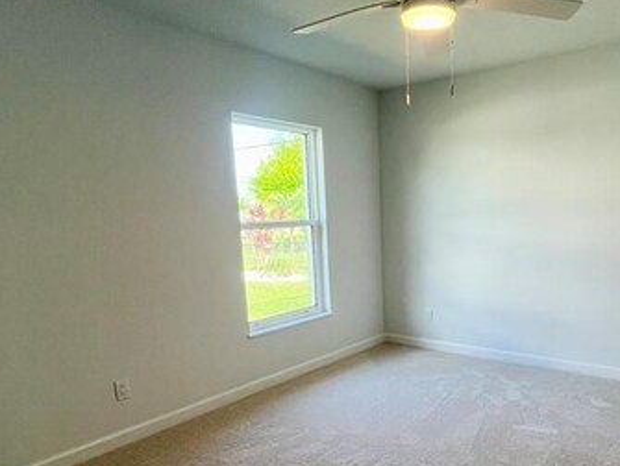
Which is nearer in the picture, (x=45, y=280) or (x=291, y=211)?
(x=45, y=280)

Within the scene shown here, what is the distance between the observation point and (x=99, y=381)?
2863mm

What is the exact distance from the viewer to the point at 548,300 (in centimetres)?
374

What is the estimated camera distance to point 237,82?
360 centimetres

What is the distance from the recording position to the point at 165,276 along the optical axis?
3.17 meters

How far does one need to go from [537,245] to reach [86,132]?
315 centimetres

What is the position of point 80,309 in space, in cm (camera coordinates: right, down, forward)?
(-118, 43, 281)

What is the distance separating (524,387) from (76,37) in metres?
3.43

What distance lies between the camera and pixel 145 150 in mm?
3116

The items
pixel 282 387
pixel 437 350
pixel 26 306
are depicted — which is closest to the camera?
pixel 26 306

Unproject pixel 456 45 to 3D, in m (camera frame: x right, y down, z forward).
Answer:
(1.02, -1.25, 3.49)

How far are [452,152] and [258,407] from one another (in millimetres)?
2638

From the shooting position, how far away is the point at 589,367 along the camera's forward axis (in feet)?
11.6

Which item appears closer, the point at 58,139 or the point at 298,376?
the point at 58,139

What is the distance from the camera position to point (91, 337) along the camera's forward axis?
2847mm

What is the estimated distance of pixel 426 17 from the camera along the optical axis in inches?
79.9

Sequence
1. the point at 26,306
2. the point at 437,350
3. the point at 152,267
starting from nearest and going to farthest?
1. the point at 26,306
2. the point at 152,267
3. the point at 437,350

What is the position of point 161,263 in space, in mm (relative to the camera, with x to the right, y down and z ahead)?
(-855, 209, 3161)

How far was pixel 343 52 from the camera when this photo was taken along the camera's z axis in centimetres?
370

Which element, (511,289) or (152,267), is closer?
(152,267)

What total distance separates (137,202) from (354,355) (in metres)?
2.33

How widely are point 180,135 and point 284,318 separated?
156 cm

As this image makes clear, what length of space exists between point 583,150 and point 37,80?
3396mm
